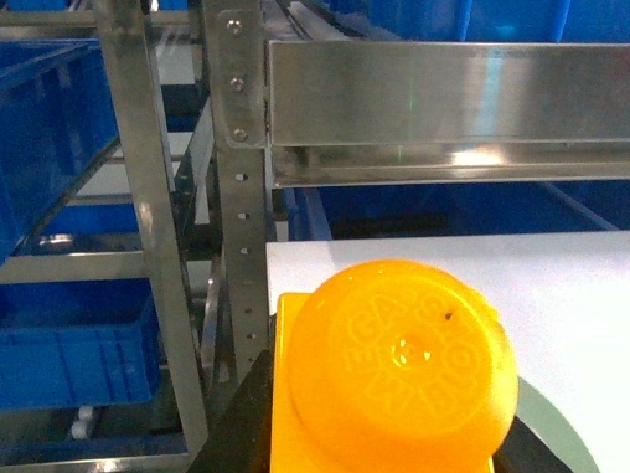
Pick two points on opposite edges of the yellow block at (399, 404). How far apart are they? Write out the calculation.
Physical span ≈ 3.3 cm
Endpoints: (274, 399), (515, 409)
Span in pixels = √((515 − 274)² + (409 − 399)²) = 241 px
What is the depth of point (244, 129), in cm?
47.8
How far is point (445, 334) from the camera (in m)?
0.07
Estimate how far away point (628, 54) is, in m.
0.34
